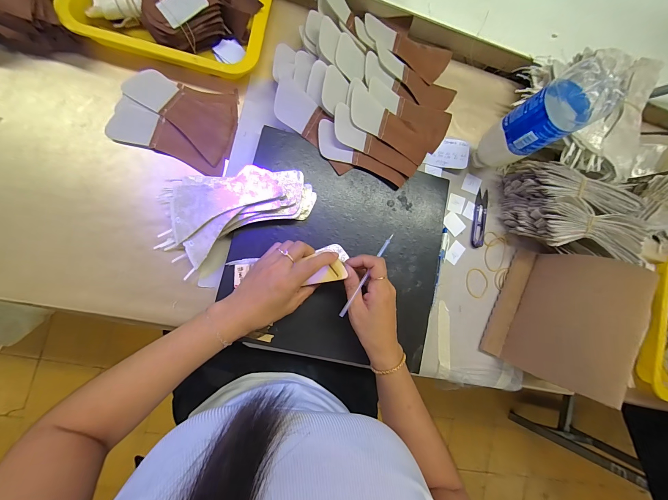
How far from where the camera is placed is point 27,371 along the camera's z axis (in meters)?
0.97

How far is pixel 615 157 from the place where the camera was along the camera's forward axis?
15.95 inches

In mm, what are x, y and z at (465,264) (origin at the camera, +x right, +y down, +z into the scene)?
(217, 25, 466)

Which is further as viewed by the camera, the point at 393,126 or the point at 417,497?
the point at 393,126

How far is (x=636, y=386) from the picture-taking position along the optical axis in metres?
0.51

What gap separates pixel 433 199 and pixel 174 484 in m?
0.44

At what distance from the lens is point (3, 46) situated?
378mm

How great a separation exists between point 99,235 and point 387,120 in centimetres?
45.1

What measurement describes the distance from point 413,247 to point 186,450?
0.35 metres

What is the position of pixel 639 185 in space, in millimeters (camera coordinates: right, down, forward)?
(558, -118, 515)

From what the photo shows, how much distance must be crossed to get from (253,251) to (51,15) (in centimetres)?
38.1

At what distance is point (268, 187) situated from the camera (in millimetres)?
365

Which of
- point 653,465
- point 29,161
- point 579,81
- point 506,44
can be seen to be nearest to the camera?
point 579,81

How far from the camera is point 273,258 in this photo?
1.147 ft

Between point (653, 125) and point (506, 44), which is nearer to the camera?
point (506, 44)

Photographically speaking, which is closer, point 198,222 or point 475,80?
point 198,222

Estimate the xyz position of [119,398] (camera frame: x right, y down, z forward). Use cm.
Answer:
(-21.8, 15.2, 28.8)

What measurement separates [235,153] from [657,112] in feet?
2.57

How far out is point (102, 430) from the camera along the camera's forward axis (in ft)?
0.92

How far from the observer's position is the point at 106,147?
392mm

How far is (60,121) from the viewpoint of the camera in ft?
1.27

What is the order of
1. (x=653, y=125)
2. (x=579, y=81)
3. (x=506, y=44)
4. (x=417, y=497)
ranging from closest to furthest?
(x=417, y=497)
(x=579, y=81)
(x=506, y=44)
(x=653, y=125)

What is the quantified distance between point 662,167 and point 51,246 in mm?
963
